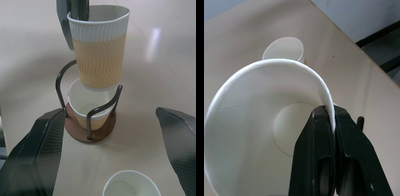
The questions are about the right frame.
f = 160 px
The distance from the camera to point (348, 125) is seven centimetres.
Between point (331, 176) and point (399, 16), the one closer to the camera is point (331, 176).
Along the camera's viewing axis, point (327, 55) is thirty-five centimetres out.
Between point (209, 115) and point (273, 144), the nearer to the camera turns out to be point (209, 115).
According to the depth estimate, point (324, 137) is six centimetres from the camera.
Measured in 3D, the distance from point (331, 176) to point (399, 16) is one hundred twenty centimetres.
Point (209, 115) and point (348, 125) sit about seven centimetres from each other.
